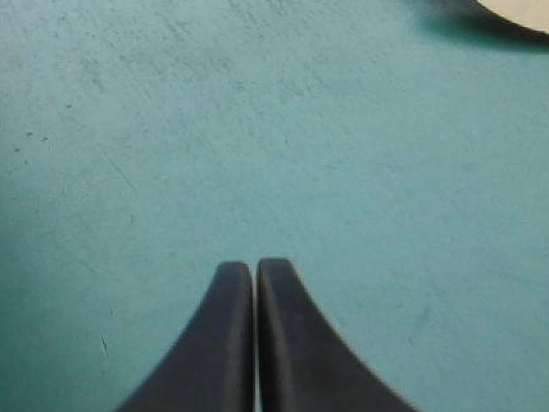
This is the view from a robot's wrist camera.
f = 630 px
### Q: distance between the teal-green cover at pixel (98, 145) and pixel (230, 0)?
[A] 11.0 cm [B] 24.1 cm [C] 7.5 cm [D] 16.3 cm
[D]

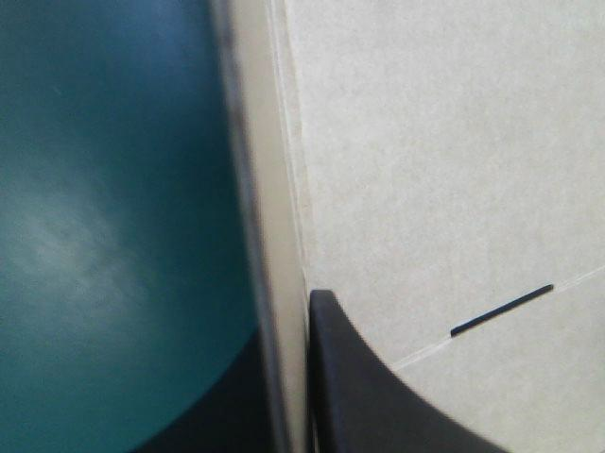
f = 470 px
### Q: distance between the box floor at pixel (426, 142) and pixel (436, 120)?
1.0 cm

